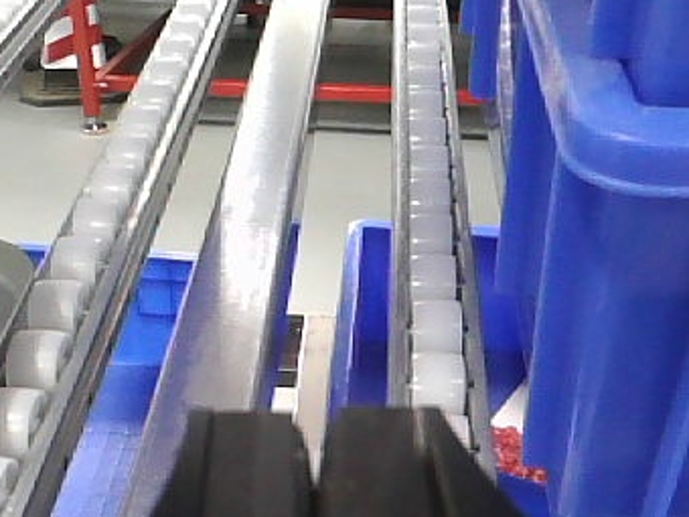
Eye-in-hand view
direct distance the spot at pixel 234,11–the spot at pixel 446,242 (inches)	15.2
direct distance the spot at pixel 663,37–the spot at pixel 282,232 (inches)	10.5
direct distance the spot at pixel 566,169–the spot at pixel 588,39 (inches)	1.4
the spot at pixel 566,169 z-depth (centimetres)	27.3
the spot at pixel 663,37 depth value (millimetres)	234
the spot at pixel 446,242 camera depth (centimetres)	51.2
